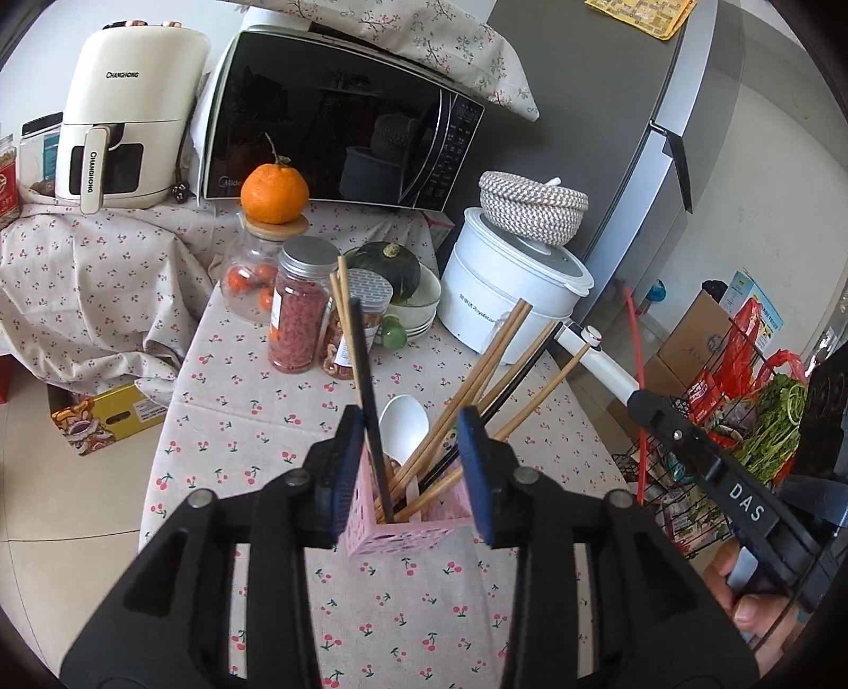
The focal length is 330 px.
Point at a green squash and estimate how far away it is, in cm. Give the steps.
Pixel: (387, 259)
Edges: (363, 246), (416, 289)
Span in the image = √((416 - 363)² + (289 - 246)²) = 68 px
Real span ≈ 9.4 cm
Distance = focal length × real span / span in the image = 330 × 9.4 / 68 = 45.6 cm
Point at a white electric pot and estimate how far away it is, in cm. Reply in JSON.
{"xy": [496, 268], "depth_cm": 41.8}
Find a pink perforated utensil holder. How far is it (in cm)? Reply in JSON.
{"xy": [440, 513], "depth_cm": 22.9}
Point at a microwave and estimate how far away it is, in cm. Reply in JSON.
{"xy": [369, 125], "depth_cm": 41.8}
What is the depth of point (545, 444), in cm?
40.2
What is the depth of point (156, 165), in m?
0.319
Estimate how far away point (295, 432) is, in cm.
29.9
